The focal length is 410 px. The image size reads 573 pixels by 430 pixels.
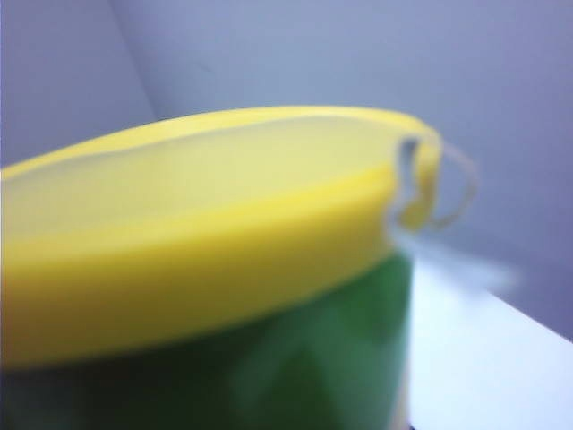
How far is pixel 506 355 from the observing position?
26.9 centimetres

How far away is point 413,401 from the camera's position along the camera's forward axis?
0.26 metres

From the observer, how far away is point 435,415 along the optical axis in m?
0.24

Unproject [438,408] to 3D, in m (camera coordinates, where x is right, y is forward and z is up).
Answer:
(0.089, 0.247, -0.118)

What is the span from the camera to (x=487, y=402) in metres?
0.24

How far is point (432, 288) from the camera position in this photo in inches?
13.27

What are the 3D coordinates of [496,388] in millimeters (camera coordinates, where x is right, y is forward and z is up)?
(125, 250, -107)

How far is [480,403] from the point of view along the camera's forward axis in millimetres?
244

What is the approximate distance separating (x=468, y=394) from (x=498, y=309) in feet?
0.26

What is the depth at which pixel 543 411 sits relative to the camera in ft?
0.76

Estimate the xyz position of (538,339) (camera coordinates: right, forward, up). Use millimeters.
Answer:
(165, 274, -84)

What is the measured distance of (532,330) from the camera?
0.28 meters

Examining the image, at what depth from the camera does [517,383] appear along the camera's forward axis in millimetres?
250
